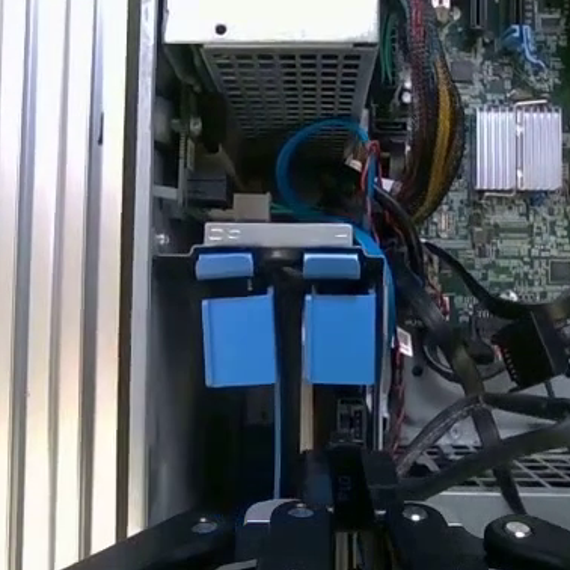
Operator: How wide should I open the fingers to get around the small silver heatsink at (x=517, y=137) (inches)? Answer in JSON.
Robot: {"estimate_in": 1.7}
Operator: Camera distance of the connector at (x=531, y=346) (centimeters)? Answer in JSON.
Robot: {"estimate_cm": 12.8}
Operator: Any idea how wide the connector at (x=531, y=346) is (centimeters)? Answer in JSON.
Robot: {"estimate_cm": 1.3}
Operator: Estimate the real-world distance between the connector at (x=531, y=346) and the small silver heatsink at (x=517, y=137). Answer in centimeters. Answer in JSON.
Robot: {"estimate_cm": 20.6}
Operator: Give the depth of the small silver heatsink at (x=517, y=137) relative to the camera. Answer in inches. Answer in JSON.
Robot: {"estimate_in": 11.9}
